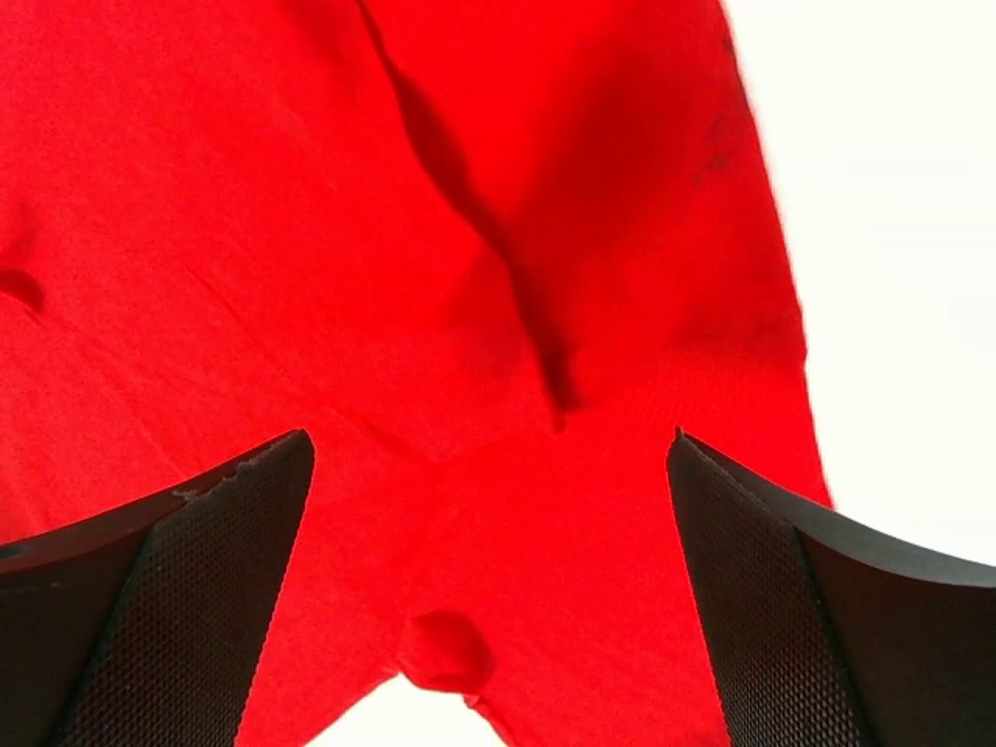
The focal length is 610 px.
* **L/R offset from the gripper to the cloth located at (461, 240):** Left: 1.0 cm.
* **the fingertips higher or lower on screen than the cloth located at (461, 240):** Lower.
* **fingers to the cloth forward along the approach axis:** 6.5 cm.
